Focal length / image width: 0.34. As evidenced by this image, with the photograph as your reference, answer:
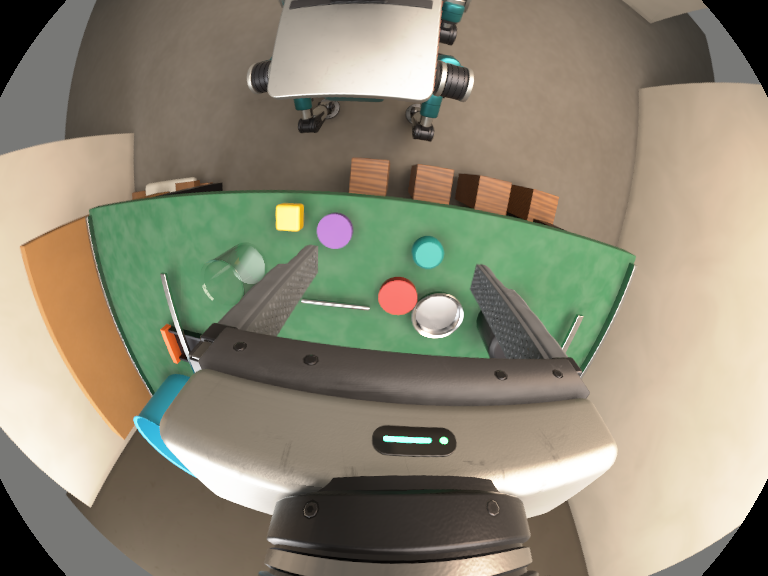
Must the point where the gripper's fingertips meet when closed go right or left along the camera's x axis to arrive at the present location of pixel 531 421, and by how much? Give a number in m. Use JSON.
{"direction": "right", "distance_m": 0.029}

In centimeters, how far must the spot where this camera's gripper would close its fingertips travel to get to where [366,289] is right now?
27.6

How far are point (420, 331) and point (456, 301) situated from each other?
9.2cm

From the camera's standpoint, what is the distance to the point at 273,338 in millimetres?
78

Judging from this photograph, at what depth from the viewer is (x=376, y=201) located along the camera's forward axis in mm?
408

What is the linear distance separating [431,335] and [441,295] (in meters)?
0.091

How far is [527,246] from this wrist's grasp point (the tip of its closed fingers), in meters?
0.345

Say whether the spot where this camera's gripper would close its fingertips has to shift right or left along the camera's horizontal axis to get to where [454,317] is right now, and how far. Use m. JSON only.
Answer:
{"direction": "right", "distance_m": 0.129}

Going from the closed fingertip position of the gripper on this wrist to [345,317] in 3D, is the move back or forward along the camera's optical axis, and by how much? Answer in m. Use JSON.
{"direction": "forward", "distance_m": 0.302}

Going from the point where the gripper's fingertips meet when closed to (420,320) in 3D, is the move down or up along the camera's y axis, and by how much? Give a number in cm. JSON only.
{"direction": "down", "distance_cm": 8.0}

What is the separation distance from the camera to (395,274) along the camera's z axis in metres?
0.464

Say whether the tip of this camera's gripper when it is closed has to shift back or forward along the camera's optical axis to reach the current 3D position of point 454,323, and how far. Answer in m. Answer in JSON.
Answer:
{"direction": "forward", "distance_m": 0.284}

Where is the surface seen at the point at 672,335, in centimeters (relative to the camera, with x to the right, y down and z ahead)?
(135.8, 22.4, 64.7)

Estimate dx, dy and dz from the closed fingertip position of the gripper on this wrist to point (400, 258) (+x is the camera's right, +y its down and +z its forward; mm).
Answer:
(19, -35, 243)

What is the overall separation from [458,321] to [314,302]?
278 mm

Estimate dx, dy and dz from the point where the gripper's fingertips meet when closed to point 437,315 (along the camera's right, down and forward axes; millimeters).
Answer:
(94, 70, 288)

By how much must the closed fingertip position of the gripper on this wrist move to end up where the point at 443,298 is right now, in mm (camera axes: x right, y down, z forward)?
(102, 36, 271)

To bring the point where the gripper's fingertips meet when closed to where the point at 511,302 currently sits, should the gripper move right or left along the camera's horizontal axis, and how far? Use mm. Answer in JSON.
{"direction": "right", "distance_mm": 67}

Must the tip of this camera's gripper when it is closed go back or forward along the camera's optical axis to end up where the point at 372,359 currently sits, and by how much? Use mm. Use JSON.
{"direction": "back", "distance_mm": 132}

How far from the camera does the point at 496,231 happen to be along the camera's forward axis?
0.420m
